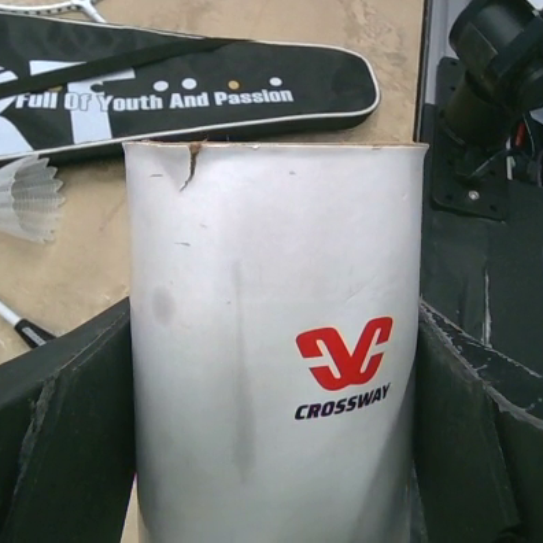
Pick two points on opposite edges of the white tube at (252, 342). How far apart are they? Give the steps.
Actual span: about 5.5 cm
Edge pixels: (133, 342), (414, 342)
Span in the image = 414 - 133 = 281 px
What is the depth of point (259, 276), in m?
0.087
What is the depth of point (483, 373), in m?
0.090
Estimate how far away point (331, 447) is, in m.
0.094
